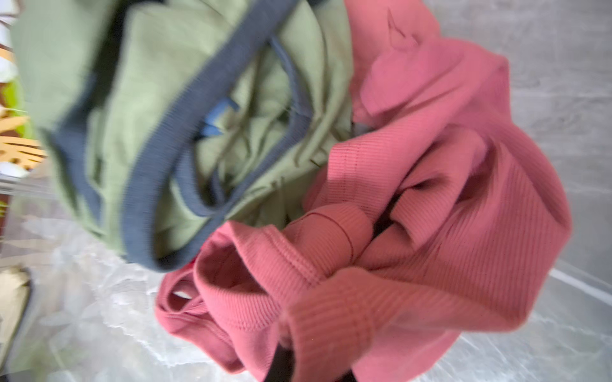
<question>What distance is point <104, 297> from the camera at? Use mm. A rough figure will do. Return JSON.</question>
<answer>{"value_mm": 316}</answer>
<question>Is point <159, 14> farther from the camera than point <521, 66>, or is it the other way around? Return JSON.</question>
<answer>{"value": "point <521, 66>"}</answer>
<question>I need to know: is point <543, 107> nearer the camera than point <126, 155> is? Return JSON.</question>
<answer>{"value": false}</answer>
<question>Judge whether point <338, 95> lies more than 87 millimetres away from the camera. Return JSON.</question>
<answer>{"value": true}</answer>
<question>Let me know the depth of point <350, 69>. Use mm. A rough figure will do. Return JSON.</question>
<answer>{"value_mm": 156}</answer>
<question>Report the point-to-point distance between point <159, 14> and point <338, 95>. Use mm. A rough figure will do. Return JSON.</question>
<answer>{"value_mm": 106}</answer>
